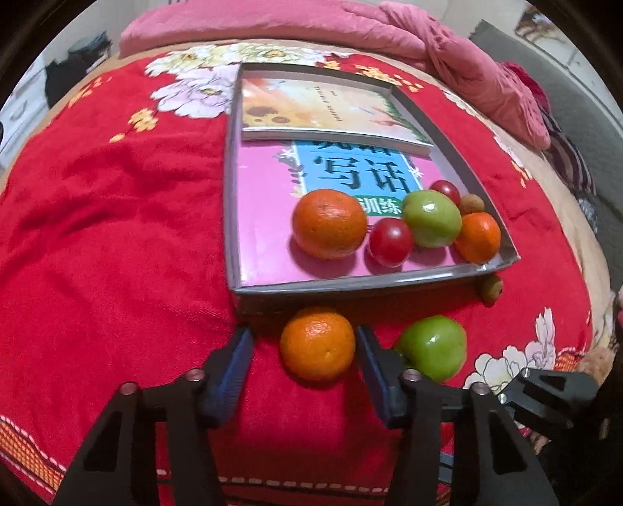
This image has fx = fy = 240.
The photo places the round orange mandarin at (317, 343) at a depth of 4.1 inches.
Of pixel (467, 202) and the red floral blanket at (117, 241), the more remote from the camera is pixel (467, 202).
A straight line from the round orange mandarin at (317, 343) to pixel (269, 421) would be 1.9 inches long.
The z-distance from the camera to pixel (349, 117) is 8.3 inches.
